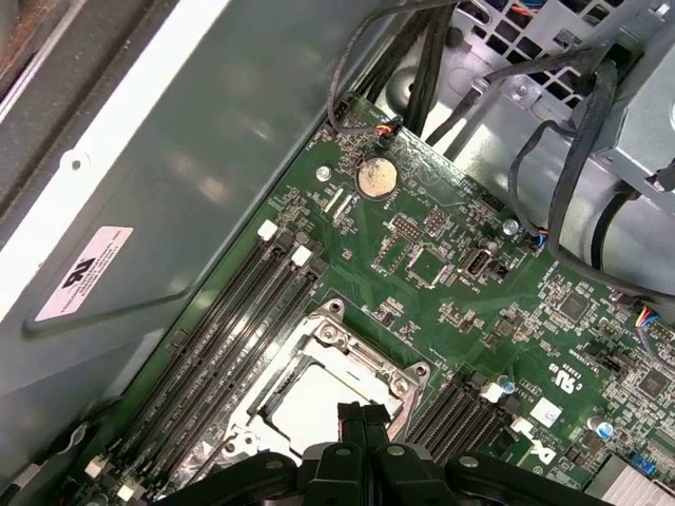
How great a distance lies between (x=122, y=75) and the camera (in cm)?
6.9

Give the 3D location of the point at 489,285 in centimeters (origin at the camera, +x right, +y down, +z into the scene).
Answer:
(8.0, 1.4, 21.7)

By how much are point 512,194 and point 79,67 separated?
0.209 meters

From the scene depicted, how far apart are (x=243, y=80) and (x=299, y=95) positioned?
0.053m

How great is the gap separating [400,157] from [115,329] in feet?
0.502

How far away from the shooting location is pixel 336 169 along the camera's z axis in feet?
0.712

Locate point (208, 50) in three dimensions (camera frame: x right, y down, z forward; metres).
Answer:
(-0.029, -0.047, 0.093)

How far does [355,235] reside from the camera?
218mm

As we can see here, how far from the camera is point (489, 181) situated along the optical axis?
0.751 feet

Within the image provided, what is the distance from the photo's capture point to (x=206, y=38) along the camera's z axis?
72mm

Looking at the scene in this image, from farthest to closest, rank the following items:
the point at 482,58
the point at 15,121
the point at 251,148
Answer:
the point at 482,58, the point at 251,148, the point at 15,121

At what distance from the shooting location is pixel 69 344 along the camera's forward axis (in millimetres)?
129

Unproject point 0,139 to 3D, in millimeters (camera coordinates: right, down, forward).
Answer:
(-56, -20, 68)

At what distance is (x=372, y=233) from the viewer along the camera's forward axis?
0.714 feet

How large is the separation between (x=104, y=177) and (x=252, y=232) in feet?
0.480

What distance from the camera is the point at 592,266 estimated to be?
8.81 inches

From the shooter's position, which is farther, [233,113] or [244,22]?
[233,113]

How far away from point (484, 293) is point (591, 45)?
4.74 inches

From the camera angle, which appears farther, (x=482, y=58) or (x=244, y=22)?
(x=482, y=58)

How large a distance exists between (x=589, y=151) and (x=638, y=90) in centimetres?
2.3

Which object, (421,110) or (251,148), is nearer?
(251,148)

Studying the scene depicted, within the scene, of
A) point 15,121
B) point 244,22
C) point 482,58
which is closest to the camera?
point 15,121

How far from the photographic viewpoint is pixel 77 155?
70mm
